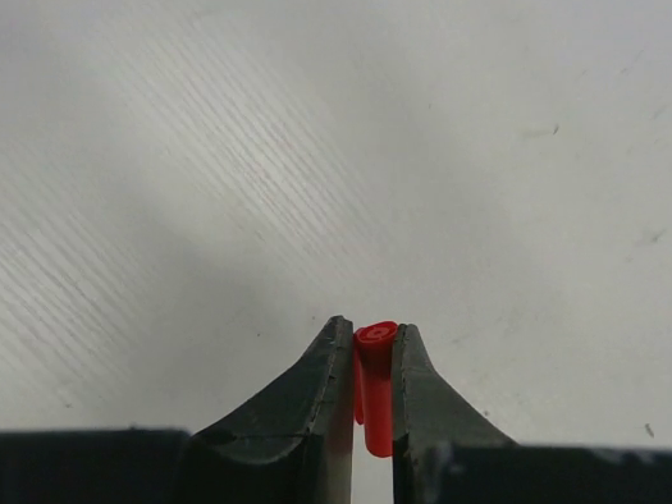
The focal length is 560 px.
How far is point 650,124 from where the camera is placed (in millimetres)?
303

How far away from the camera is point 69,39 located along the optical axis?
0.760 feet

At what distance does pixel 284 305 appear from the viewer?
263 millimetres

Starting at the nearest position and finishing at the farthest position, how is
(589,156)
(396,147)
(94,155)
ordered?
1. (94,155)
2. (396,147)
3. (589,156)

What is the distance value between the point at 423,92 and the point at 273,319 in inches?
5.12

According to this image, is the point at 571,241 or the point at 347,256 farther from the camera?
the point at 571,241

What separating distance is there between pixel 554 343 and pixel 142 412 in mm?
217

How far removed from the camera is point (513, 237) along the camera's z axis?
0.29 m

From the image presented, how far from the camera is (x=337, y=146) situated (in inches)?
10.27

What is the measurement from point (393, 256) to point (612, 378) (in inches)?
6.39

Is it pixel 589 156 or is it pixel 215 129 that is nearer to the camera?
pixel 215 129

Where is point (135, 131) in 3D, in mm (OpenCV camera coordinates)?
(-82, -50, 240)

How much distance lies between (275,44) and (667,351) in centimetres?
29.0

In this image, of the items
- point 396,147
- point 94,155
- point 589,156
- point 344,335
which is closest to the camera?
point 344,335

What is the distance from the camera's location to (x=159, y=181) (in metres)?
0.24

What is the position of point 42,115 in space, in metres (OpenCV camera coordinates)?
(-0.115, -0.053, 0.232)

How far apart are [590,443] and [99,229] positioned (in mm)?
292

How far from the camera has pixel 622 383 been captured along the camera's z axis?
31.9 cm

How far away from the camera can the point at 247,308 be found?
25.9 centimetres

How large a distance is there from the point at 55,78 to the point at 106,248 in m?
0.07

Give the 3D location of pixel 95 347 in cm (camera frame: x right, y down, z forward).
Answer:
(-10.2, 4.1, 24.5)

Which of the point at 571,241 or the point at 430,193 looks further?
the point at 571,241

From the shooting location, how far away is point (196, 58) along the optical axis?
0.24 metres
